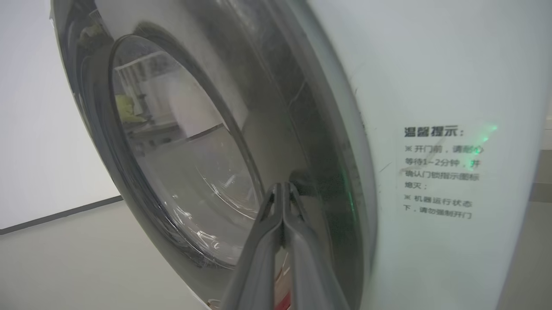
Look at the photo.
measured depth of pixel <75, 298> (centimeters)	66.4
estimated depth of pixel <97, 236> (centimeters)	97.7
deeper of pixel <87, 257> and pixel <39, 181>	pixel <39, 181>
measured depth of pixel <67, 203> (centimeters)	122.8
